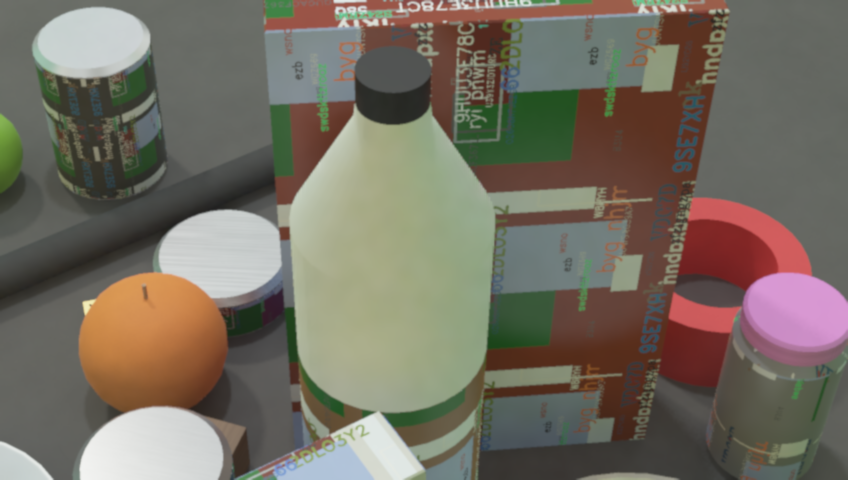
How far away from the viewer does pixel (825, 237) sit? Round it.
approx. 94 cm
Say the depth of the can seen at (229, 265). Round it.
approx. 86 cm
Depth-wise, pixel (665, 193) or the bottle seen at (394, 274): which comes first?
the bottle seen at (394, 274)
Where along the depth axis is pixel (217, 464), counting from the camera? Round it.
approx. 66 cm
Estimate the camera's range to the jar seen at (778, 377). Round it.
approx. 73 cm
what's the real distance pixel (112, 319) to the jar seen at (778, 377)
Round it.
approx. 36 cm
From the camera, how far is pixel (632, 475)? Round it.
approx. 75 cm
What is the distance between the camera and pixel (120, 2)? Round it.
approx. 112 cm
